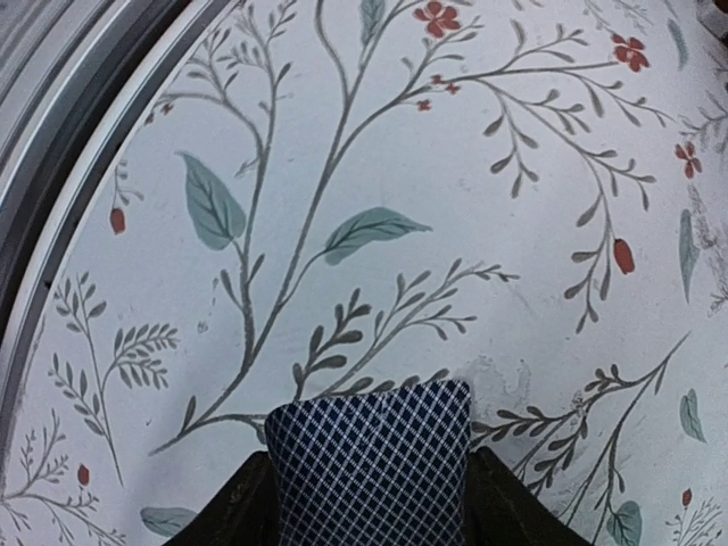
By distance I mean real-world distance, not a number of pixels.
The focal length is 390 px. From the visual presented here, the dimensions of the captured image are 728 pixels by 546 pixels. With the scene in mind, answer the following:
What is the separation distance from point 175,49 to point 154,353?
0.356 ft

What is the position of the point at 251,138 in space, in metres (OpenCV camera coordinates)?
(-0.032, -0.038, 0.103)

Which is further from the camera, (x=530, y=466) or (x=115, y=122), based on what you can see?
(x=115, y=122)

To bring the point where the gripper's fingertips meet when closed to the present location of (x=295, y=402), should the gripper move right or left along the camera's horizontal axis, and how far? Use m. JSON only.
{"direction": "left", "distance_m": 0.020}

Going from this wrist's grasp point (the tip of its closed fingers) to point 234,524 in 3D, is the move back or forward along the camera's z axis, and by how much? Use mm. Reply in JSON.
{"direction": "back", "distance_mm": 30}

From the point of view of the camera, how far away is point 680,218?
10.2 cm

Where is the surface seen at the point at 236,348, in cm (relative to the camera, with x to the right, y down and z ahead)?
(-3.5, 2.1, 9.9)

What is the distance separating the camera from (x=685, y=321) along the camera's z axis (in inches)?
3.93

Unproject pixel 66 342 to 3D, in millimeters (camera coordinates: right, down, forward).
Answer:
(-97, 23, 98)

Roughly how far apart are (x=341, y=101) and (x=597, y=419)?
0.121 m

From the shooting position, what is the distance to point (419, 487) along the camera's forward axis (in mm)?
86

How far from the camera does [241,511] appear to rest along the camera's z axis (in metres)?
0.068

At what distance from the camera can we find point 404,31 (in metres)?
0.106

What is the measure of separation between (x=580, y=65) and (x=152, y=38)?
0.532 feet

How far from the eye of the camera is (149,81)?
0.118 meters

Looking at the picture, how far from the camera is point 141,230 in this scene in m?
0.101

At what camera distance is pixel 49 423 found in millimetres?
96

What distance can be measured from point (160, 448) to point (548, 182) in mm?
139

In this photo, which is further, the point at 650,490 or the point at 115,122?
the point at 115,122

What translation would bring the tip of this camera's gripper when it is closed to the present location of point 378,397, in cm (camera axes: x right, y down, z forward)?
(0.2, -2.0, 0.2)

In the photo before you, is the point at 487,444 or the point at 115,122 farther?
the point at 115,122

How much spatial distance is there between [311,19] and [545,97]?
0.079 m

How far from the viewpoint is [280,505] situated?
0.290ft

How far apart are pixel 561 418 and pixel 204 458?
0.104 meters

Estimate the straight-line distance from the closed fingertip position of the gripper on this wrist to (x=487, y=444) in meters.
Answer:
0.033
